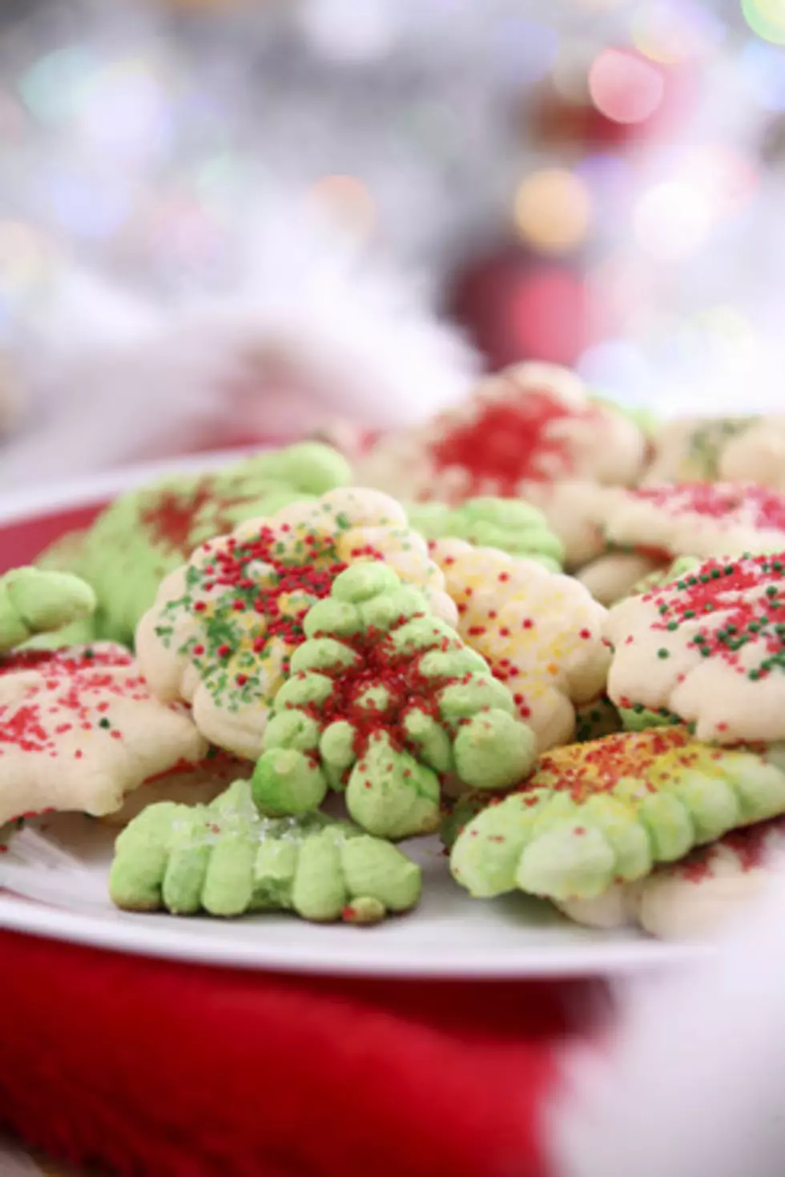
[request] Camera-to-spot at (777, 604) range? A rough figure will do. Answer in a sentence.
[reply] The camera sees the spot at (777, 604) at a depth of 10 in.
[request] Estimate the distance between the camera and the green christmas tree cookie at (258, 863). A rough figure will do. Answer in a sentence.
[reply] The green christmas tree cookie at (258, 863) sits 10 in from the camera.
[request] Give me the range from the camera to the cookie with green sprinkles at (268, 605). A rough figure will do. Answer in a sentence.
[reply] The distance from the camera to the cookie with green sprinkles at (268, 605) is 11 in.
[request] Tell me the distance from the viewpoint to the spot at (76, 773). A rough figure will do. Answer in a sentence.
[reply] The spot at (76, 773) lies at roughly 11 in from the camera.
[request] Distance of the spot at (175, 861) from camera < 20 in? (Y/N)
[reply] Y.
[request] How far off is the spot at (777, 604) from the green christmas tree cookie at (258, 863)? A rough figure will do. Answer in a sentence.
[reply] The Euclidean distance from the green christmas tree cookie at (258, 863) to the spot at (777, 604) measures 3 in.
